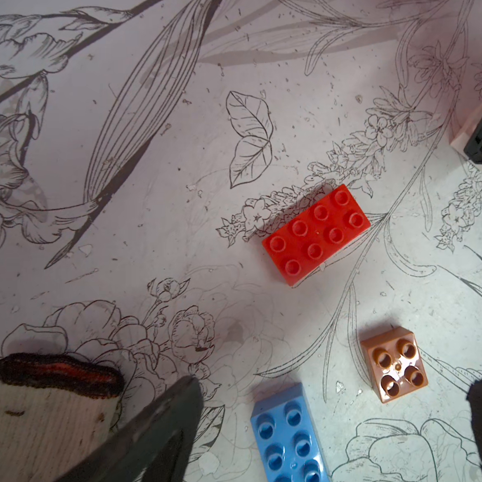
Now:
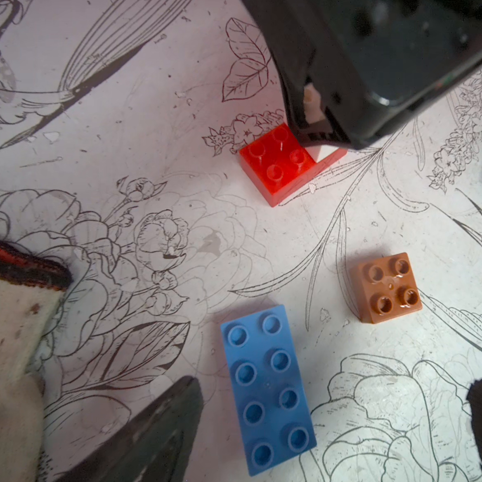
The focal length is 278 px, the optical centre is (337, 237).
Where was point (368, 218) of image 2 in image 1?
[377, 289]
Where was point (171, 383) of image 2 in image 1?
[216, 457]
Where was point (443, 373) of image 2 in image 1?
[449, 429]
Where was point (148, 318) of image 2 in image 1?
hidden
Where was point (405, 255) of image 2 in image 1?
[411, 335]
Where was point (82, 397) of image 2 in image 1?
hidden
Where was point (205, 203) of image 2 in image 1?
[225, 295]
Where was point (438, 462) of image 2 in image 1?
out of view
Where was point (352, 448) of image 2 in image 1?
out of view
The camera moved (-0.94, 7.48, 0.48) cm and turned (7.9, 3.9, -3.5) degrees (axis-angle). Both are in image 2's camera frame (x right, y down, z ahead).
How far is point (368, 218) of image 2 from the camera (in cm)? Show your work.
Match in image 1: (377, 289)
Lens distortion: small
Corrected for the turn = (377, 289) rotated by (-7.9, -3.9, 3.5) degrees = (354, 331)
Shift in y = 331 - 218 = 113 px
Pixels from centre = 331 - 237 = 94 px
Depth = (focal length × move down - pixels from centre × move ahead) / shift = (278 × 7.48 - 94 × 0.48) / 113 = (2079.44 - 45.12) / 113 = 2034.32 / 113 = 18.0 cm
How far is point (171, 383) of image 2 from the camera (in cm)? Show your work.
Match in image 1: (216, 457)
Lens distortion: small, but non-square pixels can throw off triangulation
Estimated depth ≈ 14.3 cm
